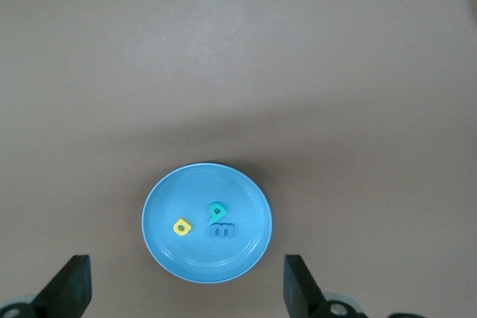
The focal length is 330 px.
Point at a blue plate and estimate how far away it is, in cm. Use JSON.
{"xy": [207, 246], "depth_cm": 51.9}
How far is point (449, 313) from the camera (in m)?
0.543
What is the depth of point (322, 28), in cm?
46.2
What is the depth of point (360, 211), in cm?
51.2
